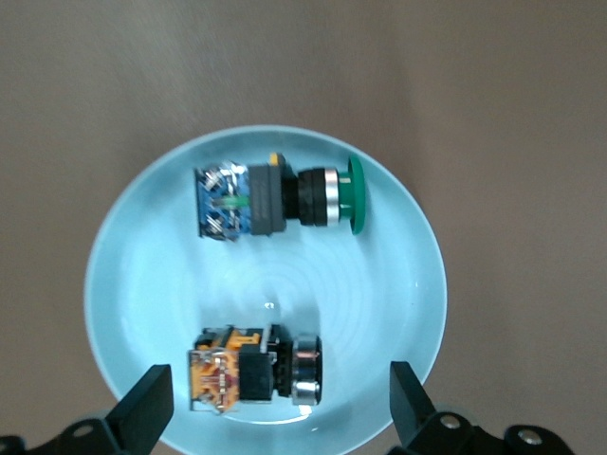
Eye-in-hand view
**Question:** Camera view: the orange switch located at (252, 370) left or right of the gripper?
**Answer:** left

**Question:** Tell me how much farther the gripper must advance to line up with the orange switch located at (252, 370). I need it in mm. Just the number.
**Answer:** 17

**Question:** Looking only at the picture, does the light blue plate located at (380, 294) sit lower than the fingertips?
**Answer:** no

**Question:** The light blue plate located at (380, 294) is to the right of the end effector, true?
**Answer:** yes

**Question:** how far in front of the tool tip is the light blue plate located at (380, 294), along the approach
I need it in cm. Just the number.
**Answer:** 4.7

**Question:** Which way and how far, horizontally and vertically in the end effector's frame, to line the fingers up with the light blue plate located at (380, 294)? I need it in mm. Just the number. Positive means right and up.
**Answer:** 52, 23

